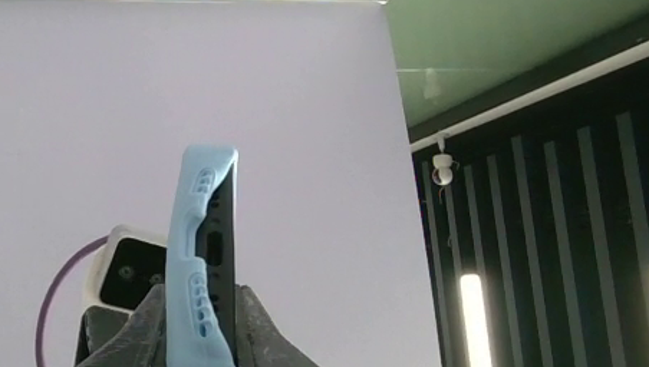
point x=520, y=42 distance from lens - 78.3 in.
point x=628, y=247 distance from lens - 84.0 in.
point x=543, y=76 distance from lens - 83.9 in.
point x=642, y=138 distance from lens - 80.3 in.
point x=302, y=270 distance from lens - 36.2 in.
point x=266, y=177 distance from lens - 36.5 in.
